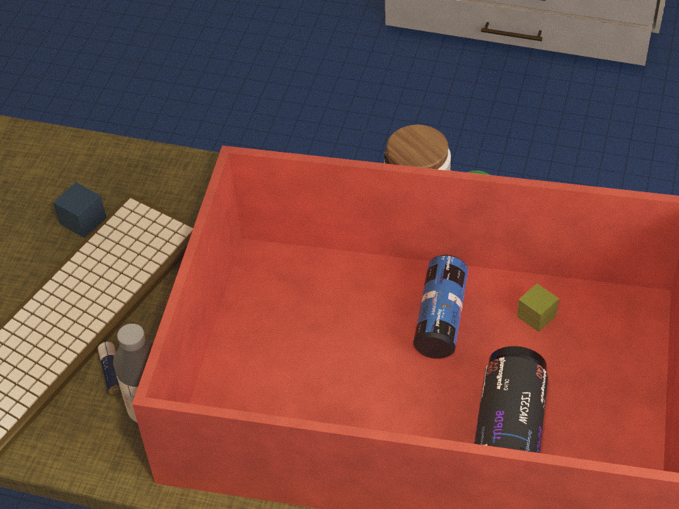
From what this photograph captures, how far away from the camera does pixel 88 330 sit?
5.530ft

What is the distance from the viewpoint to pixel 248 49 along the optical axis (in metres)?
3.483

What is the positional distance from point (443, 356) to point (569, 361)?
0.159m

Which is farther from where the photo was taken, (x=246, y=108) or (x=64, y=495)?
(x=246, y=108)

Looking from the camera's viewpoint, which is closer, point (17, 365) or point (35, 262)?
point (17, 365)

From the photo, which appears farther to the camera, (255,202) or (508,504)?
(255,202)

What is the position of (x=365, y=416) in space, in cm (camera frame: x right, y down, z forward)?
(3.2, 19.9, 160.0)

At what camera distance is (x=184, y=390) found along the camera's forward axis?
159.4cm

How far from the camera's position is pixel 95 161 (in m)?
1.905

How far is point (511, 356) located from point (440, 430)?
0.411ft

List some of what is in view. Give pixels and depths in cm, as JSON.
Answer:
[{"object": "can", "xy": [440, 307], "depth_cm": 163.7}, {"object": "jar", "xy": [513, 400], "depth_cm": 151.6}]

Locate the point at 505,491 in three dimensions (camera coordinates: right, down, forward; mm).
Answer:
(179, 257, 1415)

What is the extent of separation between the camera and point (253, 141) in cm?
326.0

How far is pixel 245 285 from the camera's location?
68.54 inches

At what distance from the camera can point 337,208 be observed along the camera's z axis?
1708 mm

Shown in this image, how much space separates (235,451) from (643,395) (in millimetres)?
511

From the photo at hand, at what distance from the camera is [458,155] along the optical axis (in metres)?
3.199

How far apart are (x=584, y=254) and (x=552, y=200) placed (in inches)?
4.18
